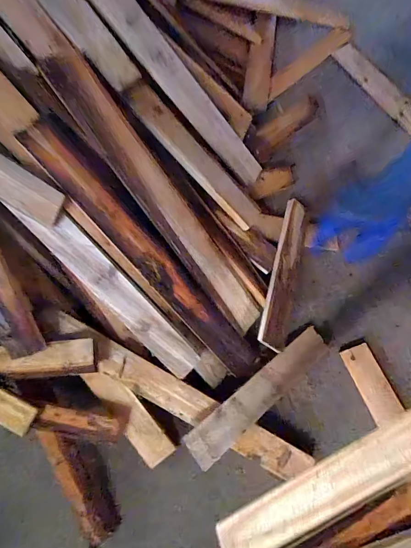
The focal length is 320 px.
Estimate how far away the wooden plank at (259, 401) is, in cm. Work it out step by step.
Endpoints: (192, 457), (321, 337)
Actual size ≈ 28.8 cm
Size in the image = √((321 - 192)² + (457 - 337)²) = 176 px
Depth = focal length · actual size / size in the image = 320 · 28.8 / 176 = 52.4 cm
